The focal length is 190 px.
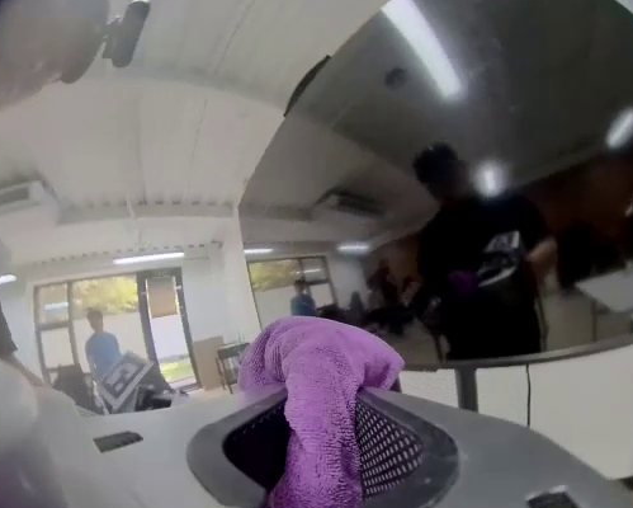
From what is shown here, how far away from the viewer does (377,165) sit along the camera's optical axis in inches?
11.42

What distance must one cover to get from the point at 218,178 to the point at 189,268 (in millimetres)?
2271

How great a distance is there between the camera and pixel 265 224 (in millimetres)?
628

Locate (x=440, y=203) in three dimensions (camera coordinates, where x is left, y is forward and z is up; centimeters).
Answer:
(-15.6, 21.8, 6.8)

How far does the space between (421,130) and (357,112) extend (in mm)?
138

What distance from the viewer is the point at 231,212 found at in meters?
2.939

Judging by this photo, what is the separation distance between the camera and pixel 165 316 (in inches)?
125.28

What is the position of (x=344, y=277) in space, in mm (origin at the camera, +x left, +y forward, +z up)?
(-53, 357, -44)

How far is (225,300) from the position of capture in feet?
12.161

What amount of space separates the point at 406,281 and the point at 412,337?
0.279ft

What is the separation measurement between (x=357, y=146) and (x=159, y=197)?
291.1 centimetres

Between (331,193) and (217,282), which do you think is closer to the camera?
(331,193)

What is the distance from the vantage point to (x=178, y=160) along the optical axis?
6.007ft

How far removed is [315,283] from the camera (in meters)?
0.428

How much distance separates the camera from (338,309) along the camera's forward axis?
37.2 centimetres

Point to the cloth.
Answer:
(319, 431)

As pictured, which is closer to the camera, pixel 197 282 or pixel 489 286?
pixel 489 286

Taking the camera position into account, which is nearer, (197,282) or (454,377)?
(454,377)
